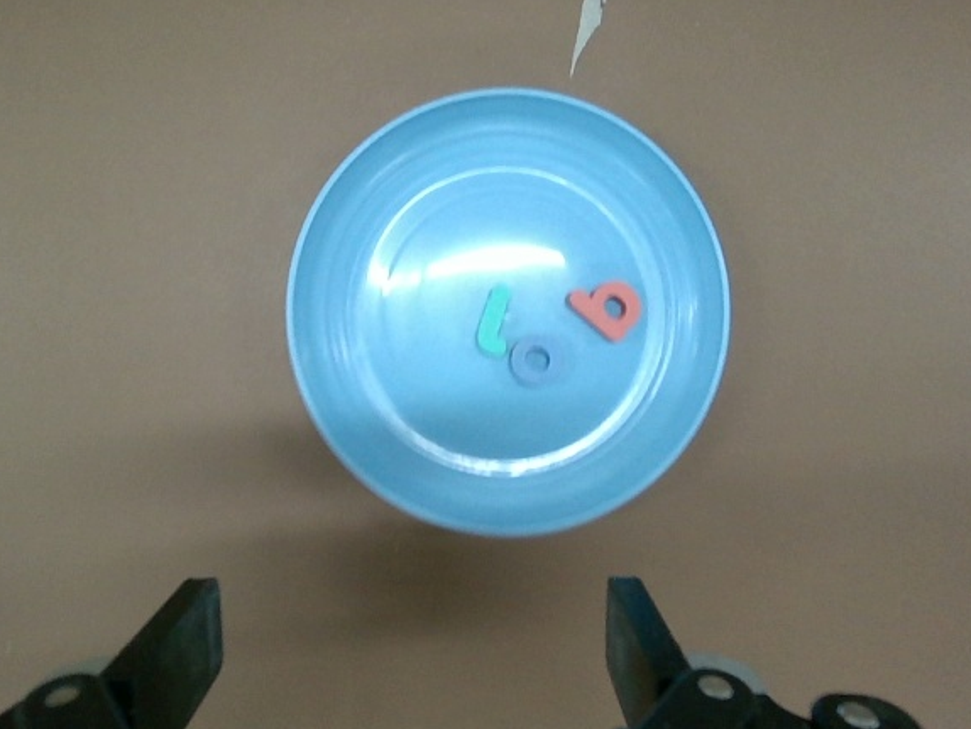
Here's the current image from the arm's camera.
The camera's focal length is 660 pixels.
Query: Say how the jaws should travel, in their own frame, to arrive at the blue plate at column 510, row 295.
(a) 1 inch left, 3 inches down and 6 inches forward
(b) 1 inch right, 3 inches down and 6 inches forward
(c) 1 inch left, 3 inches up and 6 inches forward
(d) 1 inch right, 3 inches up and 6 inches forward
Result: (d) 1 inch right, 3 inches up and 6 inches forward
